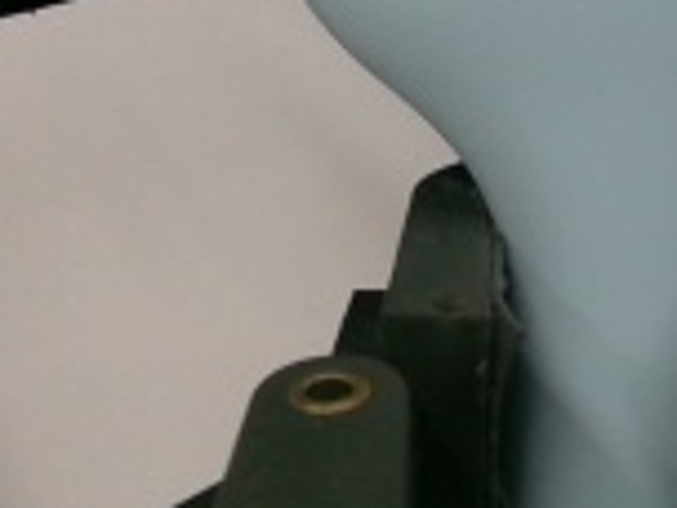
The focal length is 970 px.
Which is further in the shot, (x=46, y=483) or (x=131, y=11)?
(x=131, y=11)

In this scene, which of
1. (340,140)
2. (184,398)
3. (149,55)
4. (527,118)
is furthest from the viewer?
(149,55)

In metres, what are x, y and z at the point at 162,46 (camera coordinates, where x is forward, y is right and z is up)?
(0.490, -0.084, 0.102)

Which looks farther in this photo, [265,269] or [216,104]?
[216,104]

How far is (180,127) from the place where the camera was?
1.458 feet

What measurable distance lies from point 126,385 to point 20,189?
0.116 meters

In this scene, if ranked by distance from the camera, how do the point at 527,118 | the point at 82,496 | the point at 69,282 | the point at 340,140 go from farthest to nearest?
the point at 340,140
the point at 69,282
the point at 82,496
the point at 527,118

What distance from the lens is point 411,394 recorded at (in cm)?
7.4

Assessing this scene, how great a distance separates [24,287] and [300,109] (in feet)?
0.471

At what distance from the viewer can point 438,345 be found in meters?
0.073

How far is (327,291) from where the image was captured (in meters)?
0.371

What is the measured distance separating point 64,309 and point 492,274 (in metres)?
0.311

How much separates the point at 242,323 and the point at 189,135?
0.114 metres

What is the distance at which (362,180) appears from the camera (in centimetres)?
41.6

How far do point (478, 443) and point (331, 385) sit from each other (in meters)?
0.012

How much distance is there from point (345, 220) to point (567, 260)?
32.1cm

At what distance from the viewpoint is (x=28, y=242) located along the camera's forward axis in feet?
1.297

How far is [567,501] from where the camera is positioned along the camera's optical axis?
81 mm

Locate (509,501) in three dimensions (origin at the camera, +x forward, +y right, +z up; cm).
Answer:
(8.5, 1.5, -2.2)

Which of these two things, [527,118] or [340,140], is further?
[340,140]

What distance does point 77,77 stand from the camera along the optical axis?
1.552 ft

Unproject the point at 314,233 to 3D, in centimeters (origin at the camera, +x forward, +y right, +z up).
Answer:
(39.3, -0.8, 0.9)

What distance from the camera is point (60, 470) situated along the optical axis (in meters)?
0.323
